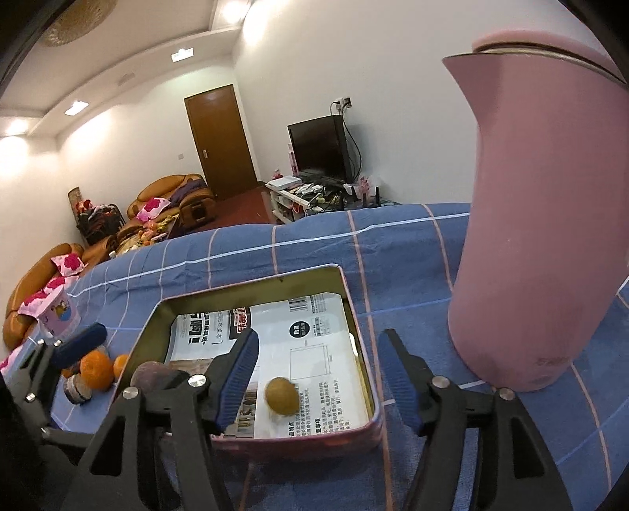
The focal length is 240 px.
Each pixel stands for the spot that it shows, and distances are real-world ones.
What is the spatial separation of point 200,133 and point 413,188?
12.624ft

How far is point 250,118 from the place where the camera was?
11.402 feet

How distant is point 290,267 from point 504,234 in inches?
8.07

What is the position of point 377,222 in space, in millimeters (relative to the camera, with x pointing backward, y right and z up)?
(-254, 68, 36)

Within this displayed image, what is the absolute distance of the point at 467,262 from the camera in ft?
0.52

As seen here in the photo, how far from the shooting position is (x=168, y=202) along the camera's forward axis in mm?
2995

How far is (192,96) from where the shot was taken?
10.332ft

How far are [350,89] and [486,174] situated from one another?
1.53 m

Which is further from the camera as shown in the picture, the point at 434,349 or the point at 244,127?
the point at 244,127

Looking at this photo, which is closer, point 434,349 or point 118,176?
point 434,349

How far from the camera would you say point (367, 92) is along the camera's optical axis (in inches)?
45.12

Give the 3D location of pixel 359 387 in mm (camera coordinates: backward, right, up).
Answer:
(-154, 32, -94)

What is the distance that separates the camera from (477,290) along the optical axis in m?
0.14

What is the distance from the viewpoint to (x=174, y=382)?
0.10 m

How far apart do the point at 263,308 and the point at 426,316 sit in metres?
0.16

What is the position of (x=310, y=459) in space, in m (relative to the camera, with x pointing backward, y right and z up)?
(-0.113, -0.003, -0.129)

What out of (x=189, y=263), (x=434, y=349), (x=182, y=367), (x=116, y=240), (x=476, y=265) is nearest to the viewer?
(x=476, y=265)

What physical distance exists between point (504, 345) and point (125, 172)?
472.6 cm

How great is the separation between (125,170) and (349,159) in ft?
12.89

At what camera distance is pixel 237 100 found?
355.1 cm

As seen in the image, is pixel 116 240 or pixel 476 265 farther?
pixel 116 240

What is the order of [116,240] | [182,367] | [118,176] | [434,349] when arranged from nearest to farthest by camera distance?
[434,349] < [182,367] < [116,240] < [118,176]

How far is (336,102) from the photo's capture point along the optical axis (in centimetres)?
139.4
